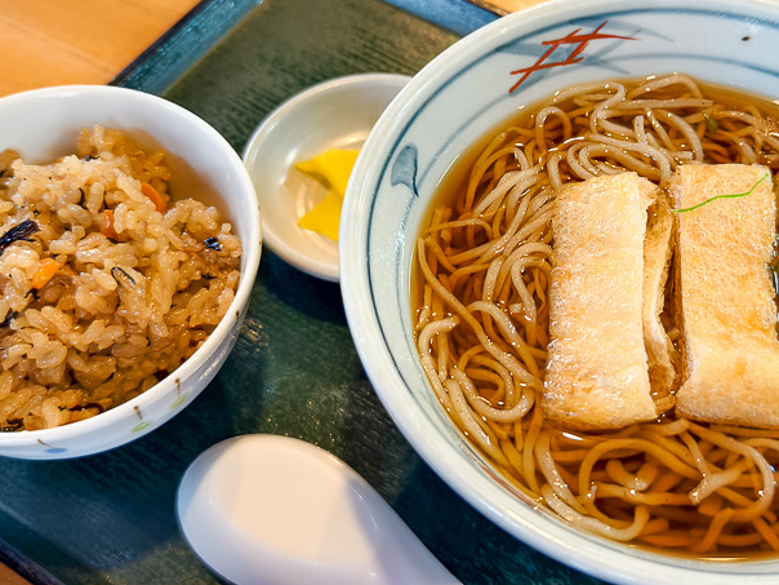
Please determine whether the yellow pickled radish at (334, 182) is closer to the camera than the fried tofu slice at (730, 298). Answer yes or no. no
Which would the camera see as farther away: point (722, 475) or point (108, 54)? point (108, 54)
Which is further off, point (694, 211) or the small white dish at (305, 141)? the small white dish at (305, 141)
